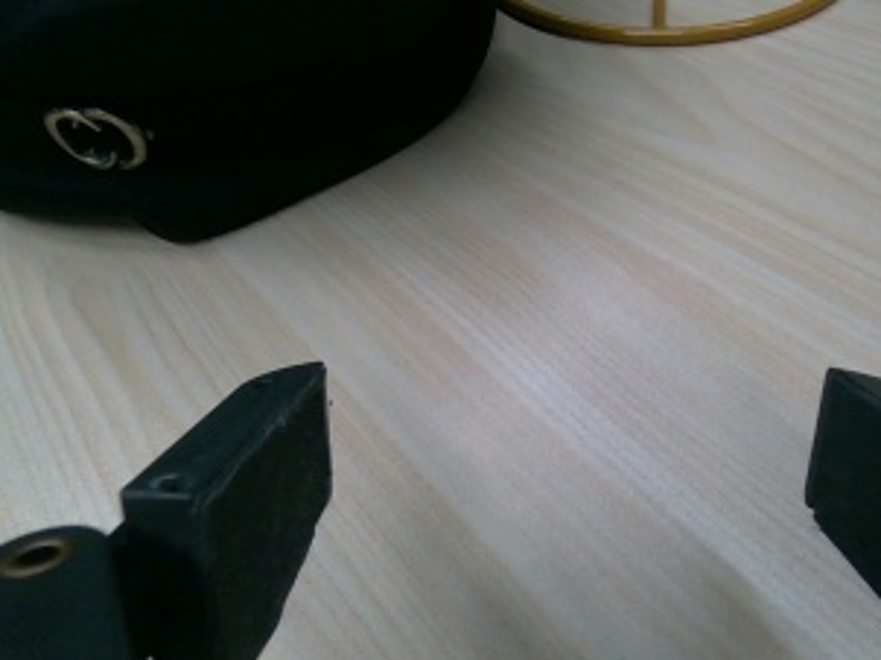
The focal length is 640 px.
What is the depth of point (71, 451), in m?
0.149
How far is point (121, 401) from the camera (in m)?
0.156
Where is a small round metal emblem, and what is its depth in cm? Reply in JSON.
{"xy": [118, 153], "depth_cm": 16.9}
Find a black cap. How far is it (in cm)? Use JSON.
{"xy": [170, 112], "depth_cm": 16.5}
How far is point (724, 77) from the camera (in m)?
0.211
